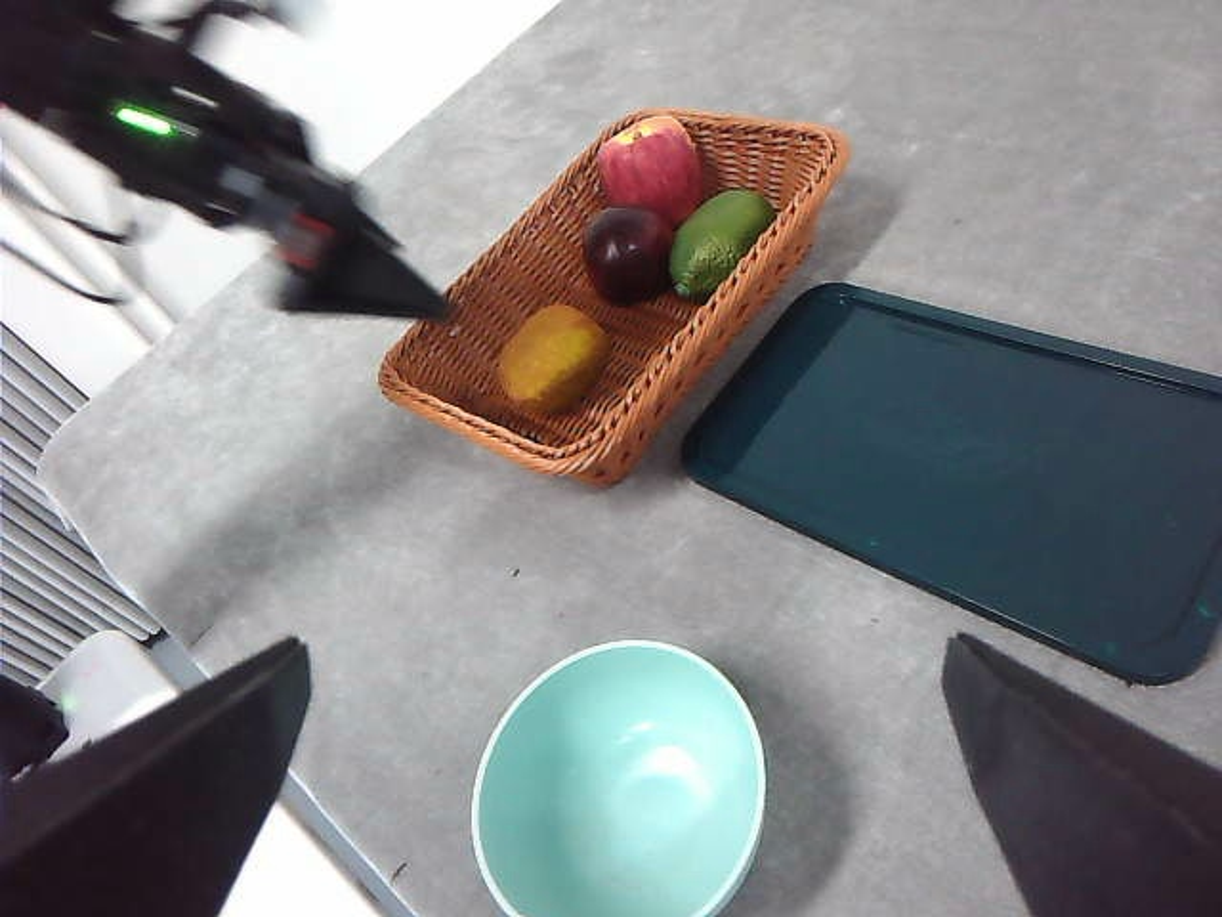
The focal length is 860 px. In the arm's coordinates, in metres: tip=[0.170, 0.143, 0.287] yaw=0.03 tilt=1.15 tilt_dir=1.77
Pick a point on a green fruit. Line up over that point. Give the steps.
Green fruit: pixel (718, 234)
Going straight down, the gripper lands: below the image
Gap right in the image ≈ -0.010 m
Gap up in the image ≈ 0.385 m
Image right, in the arm's axes = (cos(yaw), sin(yaw)) = (cos(0.03), sin(0.03)) = (1.000, 0.030)
Image up, in the arm's axes = (-sin(yaw), cos(yaw)) = (-0.030, 1.000)
Move = gap right × image right + gap up × image up = -0.010 × (1.000, 0.030) + 0.385 × (-0.030, 1.000) = (-0.022, 0.385) m
Goal = tip + move = (0.170, 0.143) + (-0.022, 0.385) = (0.148, 0.528) m
Length of the move = √((-0.022)² + 0.385²) = 0.386 m
Lined up before moving (within 0.02 m)? 0.386 ≥ 0.02, so no
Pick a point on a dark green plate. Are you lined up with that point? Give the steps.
Dark green plate: pixel (1020, 472)
Going straight down, the gripper lands: below the image
Gap right in the image ≈ 0.109 m
Gap up in the image ≈ 0.217 m
Image right, in the arm's axes = (cos(yaw), sin(yaw)) = (cos(0.03), sin(0.03)) = (1.000, 0.030)
Image up, in the arm's axes = (-sin(yaw), cos(yaw)) = (-0.030, 1.000)
Move = gap right × image right + gap up × image up = 0.109 × (1.000, 0.030) + 0.217 × (-0.030, 1.000) = (0.102, 0.220) m
Goal = tip + move = (0.170, 0.143) + (0.102, 0.220) = (0.272, 0.363) m
Length of the move = √(0.102² + 0.220²) = 0.242 m
Lined up (within 0.02 m)? 0.242 ≥ 0.02, so no
